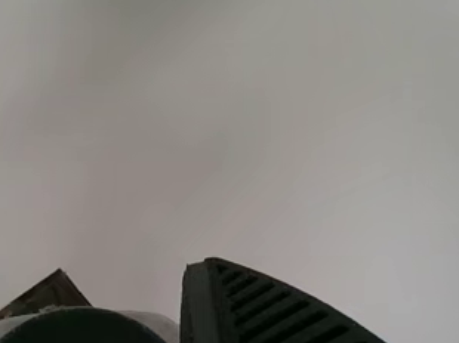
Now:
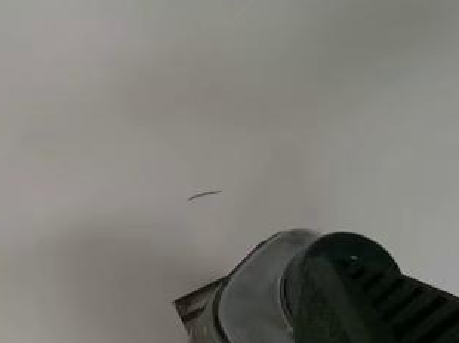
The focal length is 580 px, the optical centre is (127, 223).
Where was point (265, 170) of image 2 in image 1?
[41, 167]
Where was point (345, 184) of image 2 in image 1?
[136, 159]
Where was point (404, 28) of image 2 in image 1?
out of view
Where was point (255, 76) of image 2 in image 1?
[16, 63]
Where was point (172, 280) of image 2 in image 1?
out of view
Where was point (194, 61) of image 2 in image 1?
out of view
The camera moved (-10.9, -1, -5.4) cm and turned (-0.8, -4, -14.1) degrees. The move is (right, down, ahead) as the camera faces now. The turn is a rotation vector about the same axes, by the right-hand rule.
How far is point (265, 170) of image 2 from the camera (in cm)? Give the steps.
Match in image 1: (41, 167)
Lens distortion: small
Without the rotation = (41, 167) rotated by (0.8, 4, 14.1) degrees = (99, 145)
Parallax in x = 99 − 265 = -166 px
Pixels from centre = 99 − 127 = -28 px
Depth = (focal length × move right − pixels from centre × move ahead) ÷ parallax = (580 × (-10.9) − (-28) × (-5.4)) ÷ (-166) = (-6322 − 151.2) ÷ (-166) = -6473.2 ÷ (-166) = 39.0 cm
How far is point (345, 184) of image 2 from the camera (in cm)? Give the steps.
Match in image 1: (136, 159)
Lens distortion: small
Without the rotation = (136, 159) rotated by (0.8, 4, 14.1) degrees = (193, 160)
Parallax in x = 193 − 345 = -152 px
Pixels from centre = 193 − 127 = 66 px
Depth = (focal length × move right − pixels from centre × move ahead) ÷ parallax = (580 × (-10.9) − 66 × (-5.4)) ÷ (-152) = (-6322 − (-356.4)) ÷ (-152) = -5965.6 ÷ (-152) = 39.2 cm
